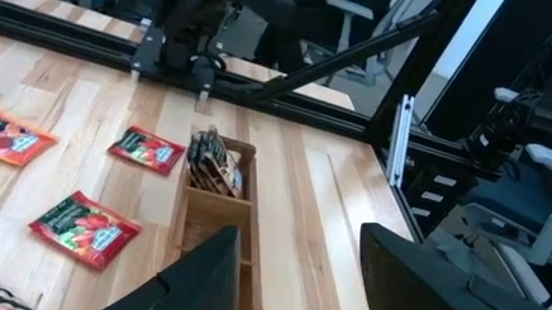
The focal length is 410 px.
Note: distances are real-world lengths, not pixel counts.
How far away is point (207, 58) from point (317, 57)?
136.1cm

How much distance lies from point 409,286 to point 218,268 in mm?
36

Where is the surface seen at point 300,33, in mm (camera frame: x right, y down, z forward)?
(111, -553, 1900)

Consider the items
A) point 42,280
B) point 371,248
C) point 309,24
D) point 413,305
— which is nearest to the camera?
point 413,305

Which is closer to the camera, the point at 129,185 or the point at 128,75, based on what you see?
the point at 129,185

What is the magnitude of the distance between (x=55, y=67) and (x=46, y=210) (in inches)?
10.81

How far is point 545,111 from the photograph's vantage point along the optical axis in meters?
0.705

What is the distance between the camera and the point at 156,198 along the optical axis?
1.442 feet

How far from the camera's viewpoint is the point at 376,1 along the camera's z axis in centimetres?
176.9

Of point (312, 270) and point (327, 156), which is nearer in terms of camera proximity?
point (312, 270)

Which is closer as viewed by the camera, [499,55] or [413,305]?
[413,305]

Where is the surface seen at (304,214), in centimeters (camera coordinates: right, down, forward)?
(3.5, 7.5, 51.3)

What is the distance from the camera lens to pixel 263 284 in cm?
40.0

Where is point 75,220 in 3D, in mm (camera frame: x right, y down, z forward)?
(-186, 61, 370)

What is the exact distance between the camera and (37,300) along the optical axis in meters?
0.303

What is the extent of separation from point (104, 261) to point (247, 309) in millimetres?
131

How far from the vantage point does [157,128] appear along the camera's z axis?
0.541 meters

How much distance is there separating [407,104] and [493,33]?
2.324 metres

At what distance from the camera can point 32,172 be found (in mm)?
401

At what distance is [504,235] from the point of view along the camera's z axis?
1.437 m

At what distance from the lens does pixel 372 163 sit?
2.245 ft

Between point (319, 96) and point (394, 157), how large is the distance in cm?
21.1

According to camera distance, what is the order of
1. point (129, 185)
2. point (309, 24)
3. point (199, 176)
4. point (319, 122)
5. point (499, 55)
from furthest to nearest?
point (499, 55), point (309, 24), point (319, 122), point (129, 185), point (199, 176)
